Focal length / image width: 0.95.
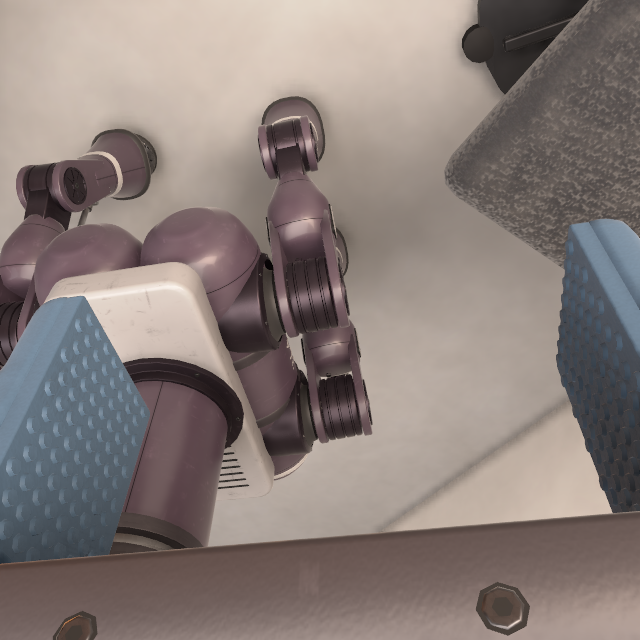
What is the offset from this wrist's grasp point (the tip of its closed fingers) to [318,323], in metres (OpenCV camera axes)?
(-0.004, 0.002, 0.647)

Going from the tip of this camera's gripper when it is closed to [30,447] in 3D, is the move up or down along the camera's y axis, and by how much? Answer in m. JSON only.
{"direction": "down", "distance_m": 0.019}

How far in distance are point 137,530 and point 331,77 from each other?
0.849m

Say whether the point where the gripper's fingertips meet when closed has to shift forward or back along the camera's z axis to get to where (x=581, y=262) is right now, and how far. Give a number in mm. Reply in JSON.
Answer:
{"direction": "back", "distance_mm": 24}

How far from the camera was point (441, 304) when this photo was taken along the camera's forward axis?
1.459 metres

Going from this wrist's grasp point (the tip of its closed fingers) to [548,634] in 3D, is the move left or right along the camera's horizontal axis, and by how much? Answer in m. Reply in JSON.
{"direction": "right", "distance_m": 0.018}

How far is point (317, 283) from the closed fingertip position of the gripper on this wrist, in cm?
63.1

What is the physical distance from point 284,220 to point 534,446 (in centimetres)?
120.3

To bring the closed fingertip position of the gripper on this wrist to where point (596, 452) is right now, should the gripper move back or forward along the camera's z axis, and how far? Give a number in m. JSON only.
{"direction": "back", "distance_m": 0.019}

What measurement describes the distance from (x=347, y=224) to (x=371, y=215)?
0.181 feet

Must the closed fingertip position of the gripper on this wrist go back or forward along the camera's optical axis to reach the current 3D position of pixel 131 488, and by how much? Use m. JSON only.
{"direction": "forward", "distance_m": 0.501}

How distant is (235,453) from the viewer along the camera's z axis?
0.873m

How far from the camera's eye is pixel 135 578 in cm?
6.7

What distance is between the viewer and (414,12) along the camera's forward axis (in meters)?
1.041

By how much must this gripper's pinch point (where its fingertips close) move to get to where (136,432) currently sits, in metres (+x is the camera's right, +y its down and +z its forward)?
(-0.044, 0.023, 0.009)

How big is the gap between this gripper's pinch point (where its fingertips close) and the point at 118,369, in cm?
4.8

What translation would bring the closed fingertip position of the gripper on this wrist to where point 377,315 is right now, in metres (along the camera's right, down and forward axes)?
(0.137, -0.013, 1.354)

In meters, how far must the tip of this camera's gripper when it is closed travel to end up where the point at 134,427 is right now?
0.050

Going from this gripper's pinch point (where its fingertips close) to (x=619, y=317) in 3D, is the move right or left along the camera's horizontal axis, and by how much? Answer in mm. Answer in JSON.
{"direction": "right", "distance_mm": 43}

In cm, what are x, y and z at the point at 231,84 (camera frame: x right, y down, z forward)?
(-16.2, -43.2, 112.7)
